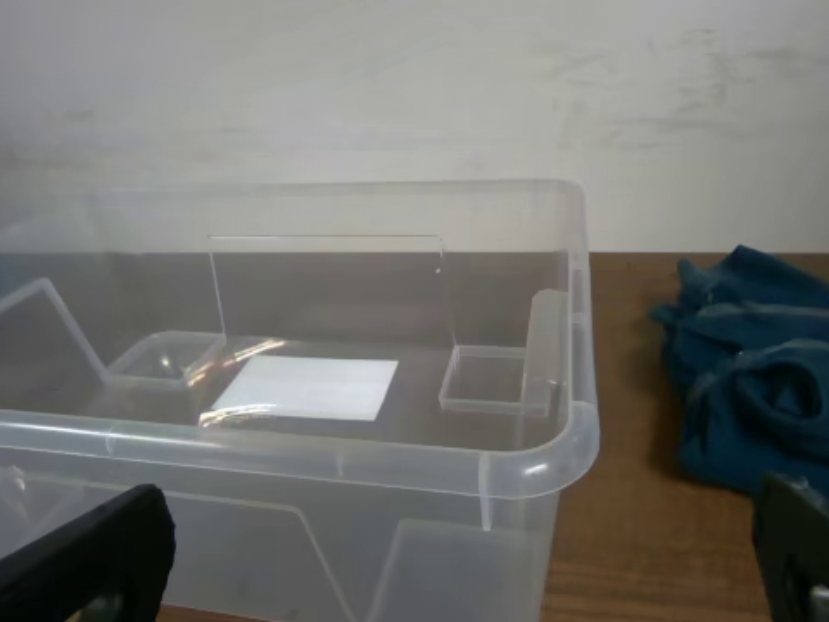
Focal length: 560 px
fingertips → the container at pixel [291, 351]: 392 millimetres
the blue garment at pixel [809, 406] lateral side relative to the gripper: right
remaining stroke from the gripper tips to the blue garment at pixel [809, 406]: 167 millimetres
